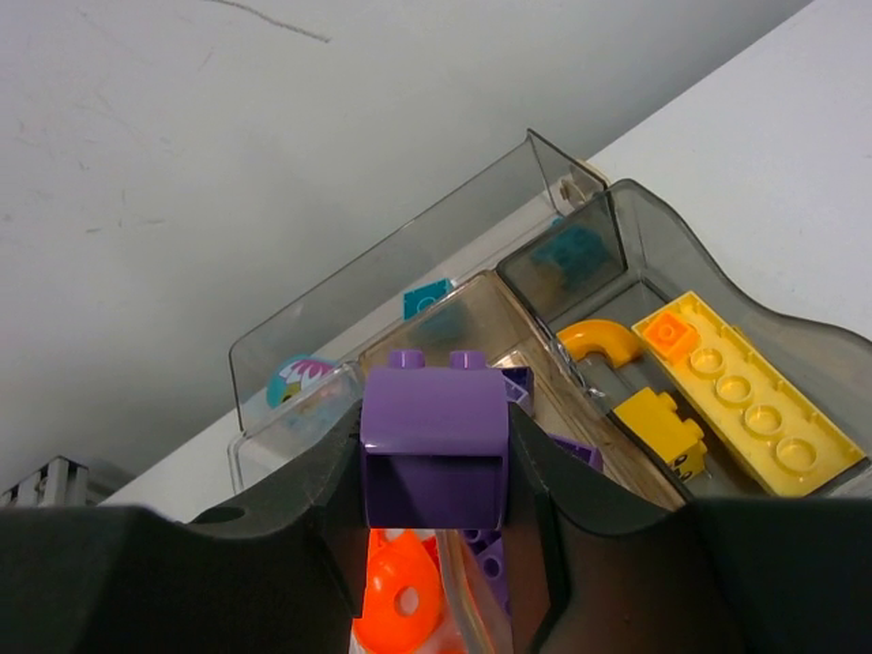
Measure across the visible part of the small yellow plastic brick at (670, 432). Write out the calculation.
Real size ~ 4.1 cm
Edge pixels: (634, 396), (704, 466)
Apparent size = sqrt((704 - 634)**2 + (466 - 396)**2) = 99 px
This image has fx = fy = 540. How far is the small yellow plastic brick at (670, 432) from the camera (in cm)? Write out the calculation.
Distance from the camera = focal length * real size / apparent size = 540 * 4.1 / 99 = 22.4 cm
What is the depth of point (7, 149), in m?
0.317
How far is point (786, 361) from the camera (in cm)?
20.8
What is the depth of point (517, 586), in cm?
10.3
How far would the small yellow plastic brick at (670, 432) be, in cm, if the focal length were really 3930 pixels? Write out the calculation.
Distance from the camera = focal length * real size / apparent size = 3930 * 4.1 / 99 = 162.8 cm
